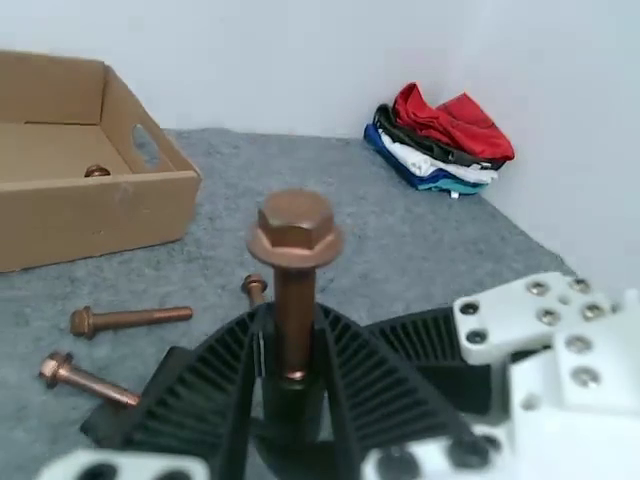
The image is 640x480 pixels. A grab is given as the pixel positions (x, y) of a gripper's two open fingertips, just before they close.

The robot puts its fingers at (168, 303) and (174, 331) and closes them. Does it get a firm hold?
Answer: Yes

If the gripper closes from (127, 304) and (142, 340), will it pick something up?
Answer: Yes

